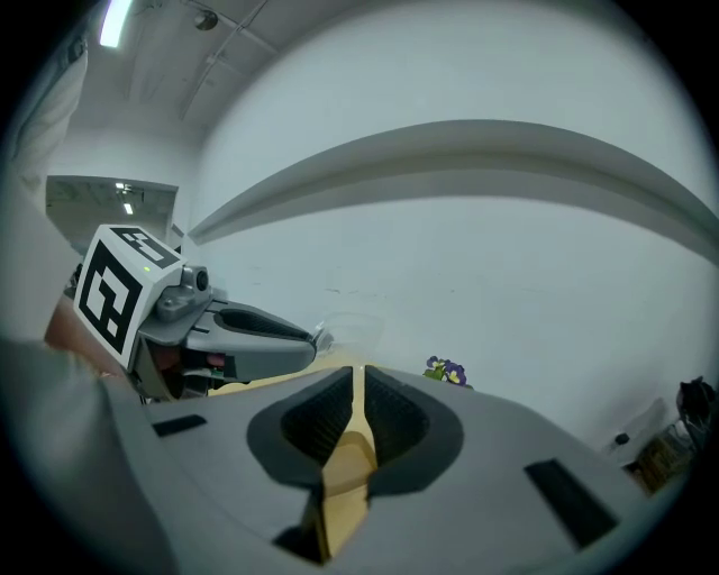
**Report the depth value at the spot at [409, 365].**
about 56.3 centimeters

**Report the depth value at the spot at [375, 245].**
about 58.8 centimeters

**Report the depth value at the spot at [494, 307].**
about 42.6 centimeters

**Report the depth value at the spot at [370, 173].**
about 56.7 centimeters

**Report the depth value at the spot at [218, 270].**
about 131.2 centimeters

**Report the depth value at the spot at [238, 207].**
about 95.1 centimeters

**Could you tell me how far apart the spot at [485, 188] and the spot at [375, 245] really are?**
about 40.3 centimeters

